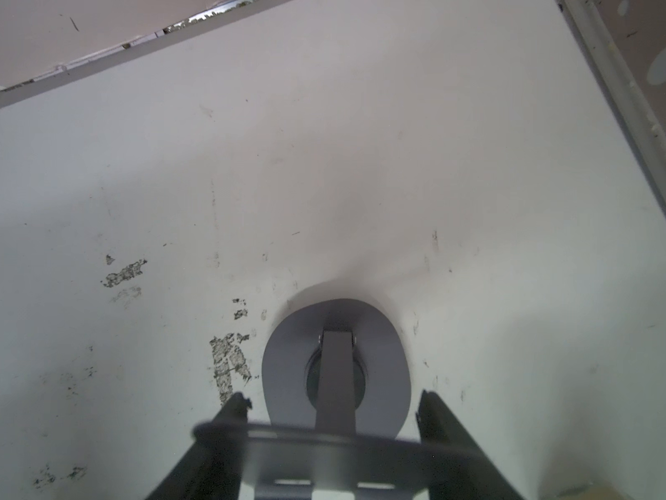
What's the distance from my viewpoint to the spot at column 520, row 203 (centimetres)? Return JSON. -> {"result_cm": 17.6}
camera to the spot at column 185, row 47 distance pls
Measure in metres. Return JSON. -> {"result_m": 0.205}
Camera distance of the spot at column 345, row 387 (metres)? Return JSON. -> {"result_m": 0.116}
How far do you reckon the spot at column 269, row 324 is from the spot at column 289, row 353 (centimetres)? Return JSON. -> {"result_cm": 2.3}
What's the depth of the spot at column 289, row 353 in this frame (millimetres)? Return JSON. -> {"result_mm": 163}
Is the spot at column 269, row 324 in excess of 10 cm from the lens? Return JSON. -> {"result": true}
